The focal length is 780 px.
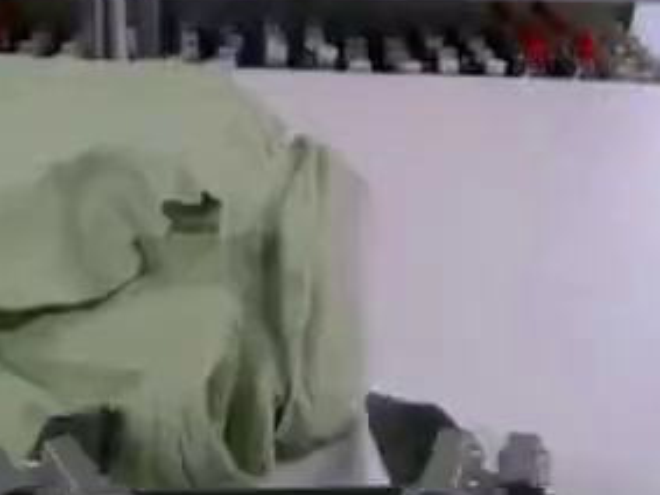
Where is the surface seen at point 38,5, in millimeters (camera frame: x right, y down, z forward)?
(-524, -434, 1338)

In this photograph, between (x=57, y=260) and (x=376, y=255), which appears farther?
(x=376, y=255)

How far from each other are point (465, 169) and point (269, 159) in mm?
103

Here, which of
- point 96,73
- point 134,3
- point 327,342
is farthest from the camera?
point 134,3

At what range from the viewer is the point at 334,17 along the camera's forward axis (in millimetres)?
1424

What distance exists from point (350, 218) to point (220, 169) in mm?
70

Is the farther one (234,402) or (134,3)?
(134,3)

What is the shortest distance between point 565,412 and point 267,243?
12.5cm

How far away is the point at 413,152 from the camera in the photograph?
0.430 metres

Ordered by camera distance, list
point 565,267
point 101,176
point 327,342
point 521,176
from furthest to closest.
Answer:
1. point 521,176
2. point 565,267
3. point 101,176
4. point 327,342

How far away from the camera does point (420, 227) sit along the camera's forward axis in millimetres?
356

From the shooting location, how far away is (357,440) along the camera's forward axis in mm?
235

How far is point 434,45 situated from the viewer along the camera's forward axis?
1.374 m

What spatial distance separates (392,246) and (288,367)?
106 mm

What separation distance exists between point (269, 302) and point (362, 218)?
0.094 metres

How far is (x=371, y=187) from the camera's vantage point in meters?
0.386

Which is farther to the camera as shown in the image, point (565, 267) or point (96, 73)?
point (96, 73)

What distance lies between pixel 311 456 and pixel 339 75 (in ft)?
1.168

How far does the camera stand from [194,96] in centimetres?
46.4

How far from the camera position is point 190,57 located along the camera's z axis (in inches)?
50.11

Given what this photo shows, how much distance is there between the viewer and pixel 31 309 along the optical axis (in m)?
0.259

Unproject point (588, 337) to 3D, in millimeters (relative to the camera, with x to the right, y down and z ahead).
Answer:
(92, 32, 292)

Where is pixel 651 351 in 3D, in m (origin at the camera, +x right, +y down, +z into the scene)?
(0.112, 0.037, 0.289)
